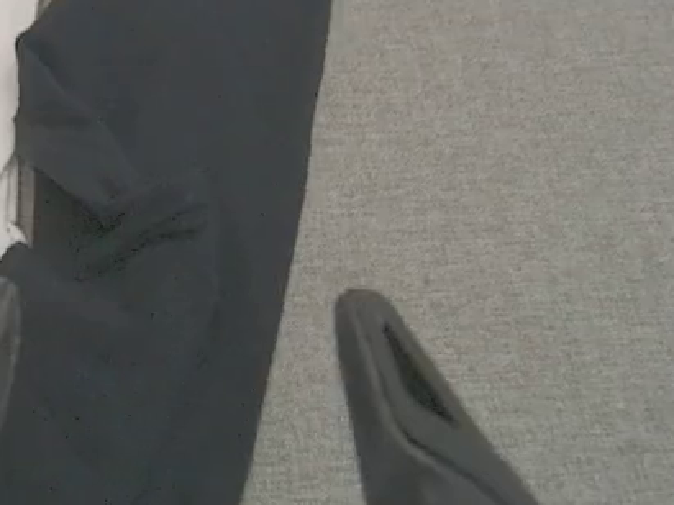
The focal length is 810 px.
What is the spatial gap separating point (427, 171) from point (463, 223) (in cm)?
1.9

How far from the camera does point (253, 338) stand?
19.6cm

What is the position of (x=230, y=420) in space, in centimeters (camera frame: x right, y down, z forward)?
(-2.4, 3.8, 18.5)

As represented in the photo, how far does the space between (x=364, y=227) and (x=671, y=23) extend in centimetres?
12.5

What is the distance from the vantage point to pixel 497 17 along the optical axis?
26.7 cm

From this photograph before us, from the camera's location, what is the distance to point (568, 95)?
24.9cm

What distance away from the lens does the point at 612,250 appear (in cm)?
22.2

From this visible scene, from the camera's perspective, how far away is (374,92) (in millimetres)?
245

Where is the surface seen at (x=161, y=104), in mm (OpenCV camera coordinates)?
(-50, -43, 229)

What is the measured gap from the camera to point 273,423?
0.19m

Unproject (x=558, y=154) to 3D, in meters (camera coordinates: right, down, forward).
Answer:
(0.058, -0.026, 0.236)

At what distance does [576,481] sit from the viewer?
19.1cm

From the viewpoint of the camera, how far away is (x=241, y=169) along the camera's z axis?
0.22 metres

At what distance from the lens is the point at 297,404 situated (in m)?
0.19

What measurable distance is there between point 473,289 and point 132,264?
8.4 cm

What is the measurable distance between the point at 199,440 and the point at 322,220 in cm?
6.9

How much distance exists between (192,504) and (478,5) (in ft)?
0.59

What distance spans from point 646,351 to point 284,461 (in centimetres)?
8.9
